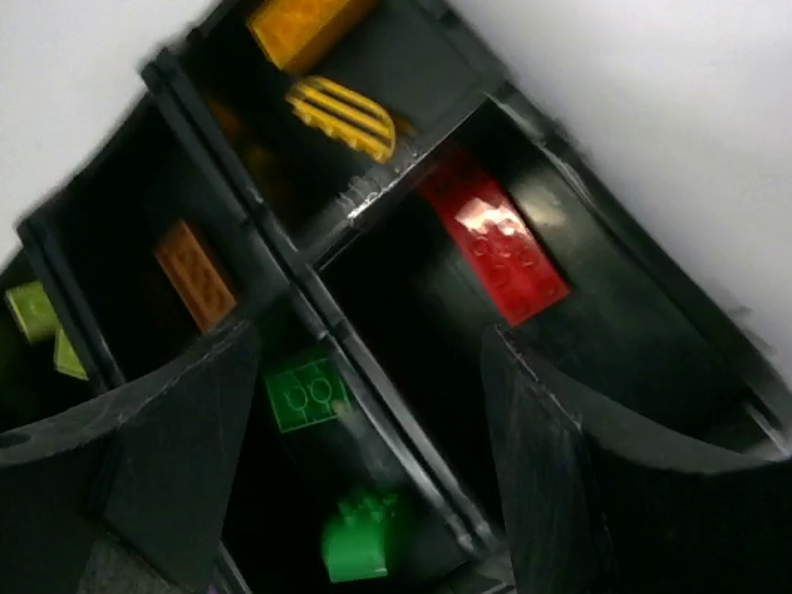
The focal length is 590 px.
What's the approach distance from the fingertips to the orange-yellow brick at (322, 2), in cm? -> In the pointing direction, the distance still to close between the jaws and the orange-yellow brick at (322, 2) is 23.6 centimetres.
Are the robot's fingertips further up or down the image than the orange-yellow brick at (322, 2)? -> The robot's fingertips are further down in the image.
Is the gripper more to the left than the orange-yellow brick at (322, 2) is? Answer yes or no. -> no
